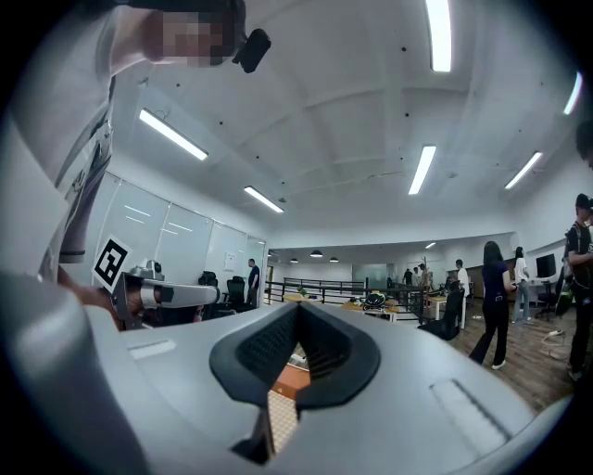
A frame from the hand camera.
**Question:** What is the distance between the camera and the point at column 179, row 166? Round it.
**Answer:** Approximately 2.4 metres.

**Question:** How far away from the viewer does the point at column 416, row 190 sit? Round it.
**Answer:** Approximately 2.0 metres.

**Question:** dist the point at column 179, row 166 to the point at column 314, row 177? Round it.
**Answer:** Approximately 3.3 metres.

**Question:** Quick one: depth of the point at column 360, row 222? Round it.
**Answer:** Approximately 3.7 metres.

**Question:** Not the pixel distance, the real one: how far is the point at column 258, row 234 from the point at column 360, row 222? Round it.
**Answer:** Approximately 3.2 metres.

